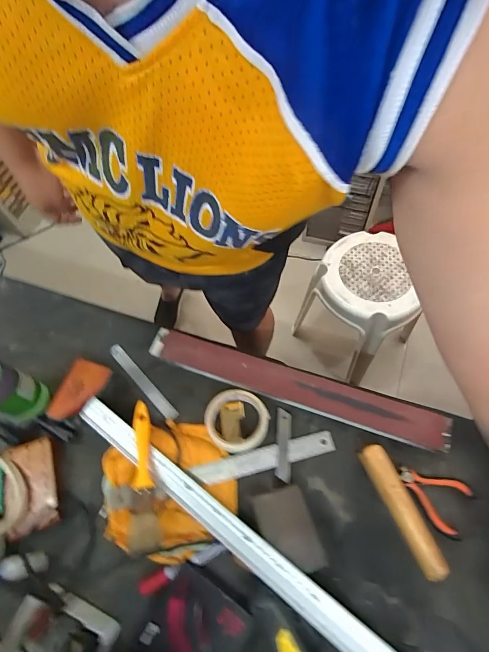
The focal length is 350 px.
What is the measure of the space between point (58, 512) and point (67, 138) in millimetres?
487

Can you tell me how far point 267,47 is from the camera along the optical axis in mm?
171

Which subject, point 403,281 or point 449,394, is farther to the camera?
point 449,394

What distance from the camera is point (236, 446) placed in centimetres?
51.4

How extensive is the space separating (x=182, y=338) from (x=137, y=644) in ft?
1.38

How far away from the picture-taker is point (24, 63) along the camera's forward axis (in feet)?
0.72

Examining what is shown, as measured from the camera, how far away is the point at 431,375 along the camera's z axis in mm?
1217

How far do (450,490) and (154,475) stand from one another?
412 mm

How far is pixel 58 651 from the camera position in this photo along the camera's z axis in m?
0.43

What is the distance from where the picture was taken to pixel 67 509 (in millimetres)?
509

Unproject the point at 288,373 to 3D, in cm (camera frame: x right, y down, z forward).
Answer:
(7.7, 8.2, 60.6)

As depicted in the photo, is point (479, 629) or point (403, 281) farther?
point (403, 281)

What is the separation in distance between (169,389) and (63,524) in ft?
0.79

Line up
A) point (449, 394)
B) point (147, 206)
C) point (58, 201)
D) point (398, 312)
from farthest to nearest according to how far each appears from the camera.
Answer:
point (449, 394), point (398, 312), point (58, 201), point (147, 206)

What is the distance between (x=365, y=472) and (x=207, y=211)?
436mm

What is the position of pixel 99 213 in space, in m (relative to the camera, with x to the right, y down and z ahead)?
(-0.174, -0.135, 0.416)

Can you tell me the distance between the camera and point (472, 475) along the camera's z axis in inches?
19.18

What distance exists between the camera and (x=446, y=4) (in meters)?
0.13

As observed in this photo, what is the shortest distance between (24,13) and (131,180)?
0.420ft

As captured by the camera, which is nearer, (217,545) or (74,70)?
(74,70)

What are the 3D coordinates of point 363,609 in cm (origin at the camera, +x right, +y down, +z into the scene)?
(15.0, 35.9, 44.0)

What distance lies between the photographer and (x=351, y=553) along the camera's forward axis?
0.47 m

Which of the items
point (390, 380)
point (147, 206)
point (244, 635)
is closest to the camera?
point (147, 206)
